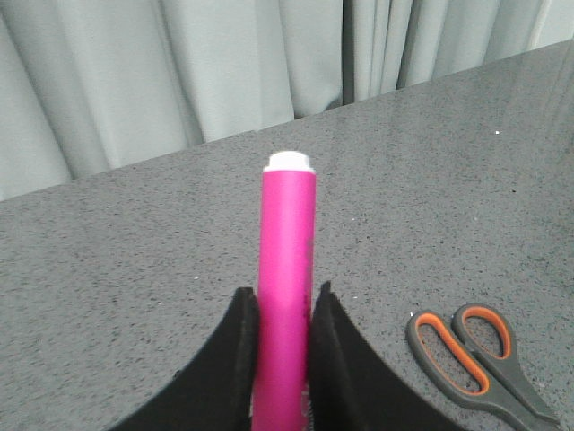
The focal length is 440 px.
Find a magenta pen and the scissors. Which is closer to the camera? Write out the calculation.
Magenta pen: at (288, 195), depth ≈ 10.6 cm
Scissors: at (507, 395), depth ≈ 28.9 cm
Depths: 10.6 < 28.9
Closer to the camera: magenta pen
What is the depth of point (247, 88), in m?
0.525
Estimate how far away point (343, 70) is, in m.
0.647
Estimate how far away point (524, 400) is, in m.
0.287
